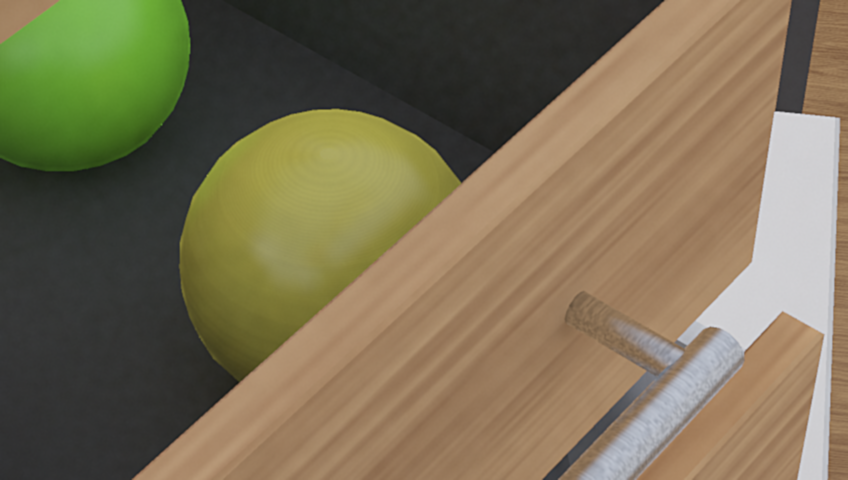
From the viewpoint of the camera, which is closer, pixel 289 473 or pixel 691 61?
pixel 289 473

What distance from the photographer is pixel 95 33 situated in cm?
57.4

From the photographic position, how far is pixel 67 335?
0.576 m

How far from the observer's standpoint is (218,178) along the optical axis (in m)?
0.532

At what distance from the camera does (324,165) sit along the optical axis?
521mm

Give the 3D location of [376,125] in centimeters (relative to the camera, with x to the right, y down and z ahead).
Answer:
(-1.0, -2.5, 53.5)

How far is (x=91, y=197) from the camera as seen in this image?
1.990 ft

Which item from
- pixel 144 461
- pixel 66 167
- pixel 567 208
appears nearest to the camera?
pixel 567 208

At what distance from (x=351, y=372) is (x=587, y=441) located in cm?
19.6

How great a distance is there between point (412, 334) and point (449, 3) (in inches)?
6.09

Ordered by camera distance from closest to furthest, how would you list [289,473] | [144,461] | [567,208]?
1. [289,473]
2. [567,208]
3. [144,461]

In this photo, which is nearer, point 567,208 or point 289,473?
point 289,473

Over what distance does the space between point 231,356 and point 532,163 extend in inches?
3.59

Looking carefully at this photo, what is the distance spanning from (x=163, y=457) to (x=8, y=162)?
0.204 metres

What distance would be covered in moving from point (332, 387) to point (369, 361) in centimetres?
1.1

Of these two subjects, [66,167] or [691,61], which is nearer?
[691,61]

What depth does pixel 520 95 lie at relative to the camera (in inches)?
23.54

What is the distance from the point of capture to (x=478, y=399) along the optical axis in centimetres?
49.9

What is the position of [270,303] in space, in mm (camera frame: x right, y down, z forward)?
(-32, 13, 517)

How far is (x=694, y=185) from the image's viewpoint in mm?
540

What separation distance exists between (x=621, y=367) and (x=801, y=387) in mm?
63

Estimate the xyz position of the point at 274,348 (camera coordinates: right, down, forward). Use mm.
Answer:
(-31, 23, 521)

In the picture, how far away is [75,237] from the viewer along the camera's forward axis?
597 millimetres
